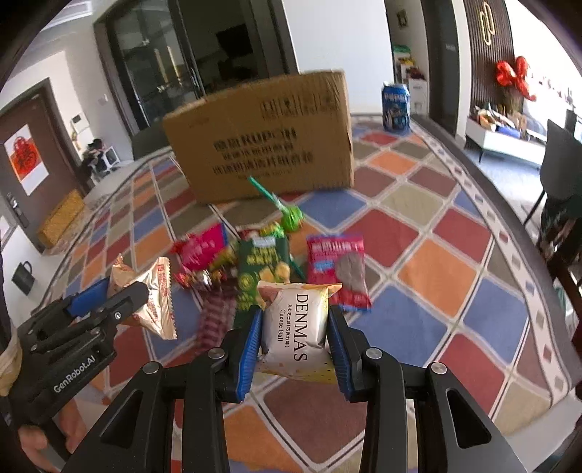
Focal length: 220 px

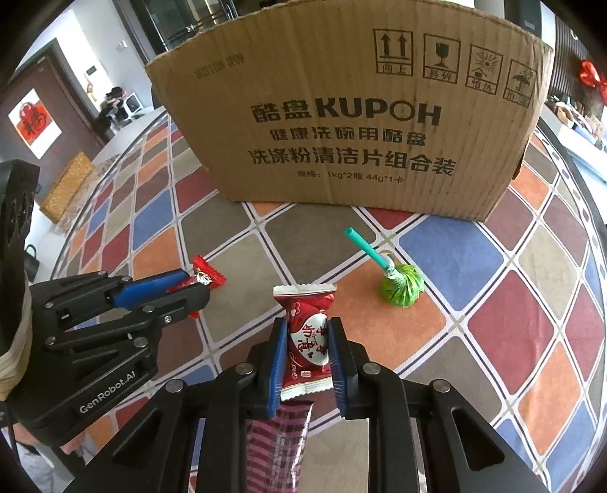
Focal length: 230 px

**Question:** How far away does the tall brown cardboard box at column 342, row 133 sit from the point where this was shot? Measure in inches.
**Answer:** It's about 4.6 in away.

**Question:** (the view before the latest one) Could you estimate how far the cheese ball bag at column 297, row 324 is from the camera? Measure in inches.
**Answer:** Around 3.9 in.

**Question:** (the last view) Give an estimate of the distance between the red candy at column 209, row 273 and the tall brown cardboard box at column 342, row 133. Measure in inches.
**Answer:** I get 4.9 in.

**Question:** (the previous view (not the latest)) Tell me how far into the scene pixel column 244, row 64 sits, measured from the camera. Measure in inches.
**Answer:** Looks like 99.4 in.

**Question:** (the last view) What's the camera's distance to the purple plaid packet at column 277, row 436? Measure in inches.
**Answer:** It's roughly 4.2 in from the lens.

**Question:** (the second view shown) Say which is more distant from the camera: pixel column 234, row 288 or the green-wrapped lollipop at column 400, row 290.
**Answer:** Pixel column 234, row 288, it's more distant.

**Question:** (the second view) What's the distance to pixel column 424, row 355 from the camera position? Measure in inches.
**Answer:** I'd estimate 4.7 in.

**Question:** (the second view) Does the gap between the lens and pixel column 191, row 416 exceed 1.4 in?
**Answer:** Yes

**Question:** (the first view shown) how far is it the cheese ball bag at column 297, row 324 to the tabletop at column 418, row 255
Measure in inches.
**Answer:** They're about 6.2 in apart.

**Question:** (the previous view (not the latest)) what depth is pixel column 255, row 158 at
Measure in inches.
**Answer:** Pixel column 255, row 158 sits about 10.1 in away.

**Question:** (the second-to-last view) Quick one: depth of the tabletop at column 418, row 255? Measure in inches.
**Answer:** The depth is 7.7 in.

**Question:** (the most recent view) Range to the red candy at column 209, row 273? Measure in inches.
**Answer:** The depth is 6.1 in.

